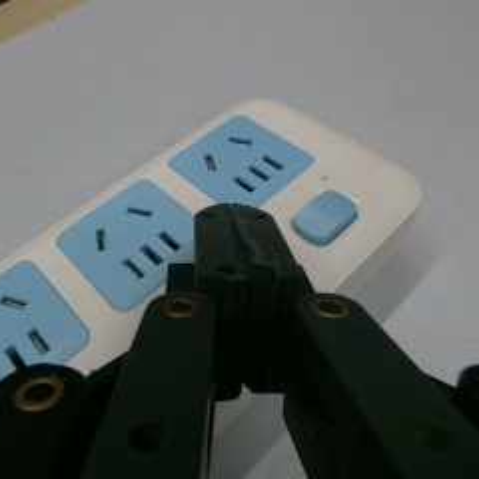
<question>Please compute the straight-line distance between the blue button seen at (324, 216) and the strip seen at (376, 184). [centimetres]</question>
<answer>I'd say 2.1 cm.</answer>
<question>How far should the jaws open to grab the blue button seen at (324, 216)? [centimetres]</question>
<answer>Around 1.2 cm across.</answer>
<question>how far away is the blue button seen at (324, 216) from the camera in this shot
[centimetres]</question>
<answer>Maybe 11.9 cm.</answer>
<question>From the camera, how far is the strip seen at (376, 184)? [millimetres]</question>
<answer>It's about 126 mm away.</answer>
